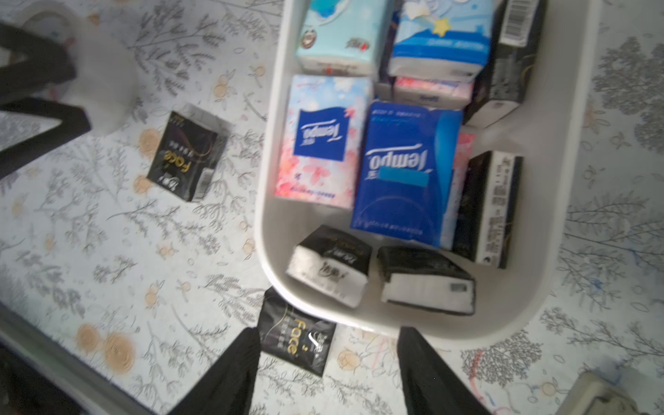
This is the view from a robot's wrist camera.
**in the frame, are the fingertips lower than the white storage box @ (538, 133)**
yes

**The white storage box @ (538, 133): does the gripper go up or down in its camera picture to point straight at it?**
up

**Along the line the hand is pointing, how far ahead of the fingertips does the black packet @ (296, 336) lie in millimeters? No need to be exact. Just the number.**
58

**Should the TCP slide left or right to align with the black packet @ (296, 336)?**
left

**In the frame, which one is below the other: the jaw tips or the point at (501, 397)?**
the point at (501, 397)

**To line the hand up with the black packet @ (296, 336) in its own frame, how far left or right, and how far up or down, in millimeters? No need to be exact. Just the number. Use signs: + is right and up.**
[-26, -77]

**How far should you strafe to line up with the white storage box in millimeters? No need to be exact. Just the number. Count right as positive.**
+116

